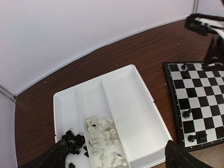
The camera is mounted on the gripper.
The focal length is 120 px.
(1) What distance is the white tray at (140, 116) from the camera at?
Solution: About 29.5 cm.
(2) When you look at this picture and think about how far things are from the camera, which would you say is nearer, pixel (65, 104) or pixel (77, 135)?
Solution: pixel (77, 135)
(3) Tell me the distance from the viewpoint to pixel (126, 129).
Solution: Maybe 28.2 cm.
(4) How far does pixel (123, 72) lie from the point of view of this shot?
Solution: 35.4 cm from the camera.
